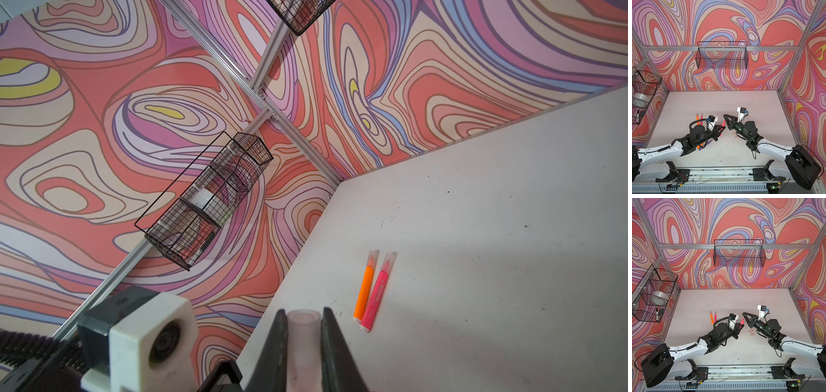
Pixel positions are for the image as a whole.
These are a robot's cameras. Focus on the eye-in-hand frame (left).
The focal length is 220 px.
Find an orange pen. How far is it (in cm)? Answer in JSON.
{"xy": [364, 292], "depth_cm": 40.5}
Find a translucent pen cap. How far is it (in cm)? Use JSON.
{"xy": [304, 326], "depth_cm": 8.1}
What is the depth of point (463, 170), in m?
0.430
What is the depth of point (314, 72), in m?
0.628
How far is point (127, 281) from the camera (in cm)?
56.8
